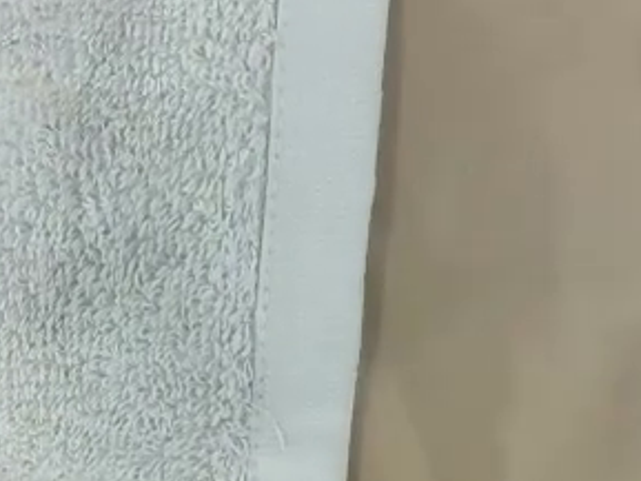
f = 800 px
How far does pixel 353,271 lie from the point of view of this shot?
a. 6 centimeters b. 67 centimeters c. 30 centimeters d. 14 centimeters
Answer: d
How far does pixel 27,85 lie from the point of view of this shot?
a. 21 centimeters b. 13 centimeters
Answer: b
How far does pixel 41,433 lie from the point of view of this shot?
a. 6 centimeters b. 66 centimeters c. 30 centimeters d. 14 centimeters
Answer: d
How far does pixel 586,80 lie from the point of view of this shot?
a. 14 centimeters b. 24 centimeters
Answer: a
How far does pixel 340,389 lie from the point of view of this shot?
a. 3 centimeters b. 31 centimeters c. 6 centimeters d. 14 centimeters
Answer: d
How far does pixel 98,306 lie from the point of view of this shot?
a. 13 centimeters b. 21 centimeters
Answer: a
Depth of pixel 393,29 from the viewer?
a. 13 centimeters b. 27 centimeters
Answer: a
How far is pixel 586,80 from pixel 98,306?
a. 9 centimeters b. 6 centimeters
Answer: a
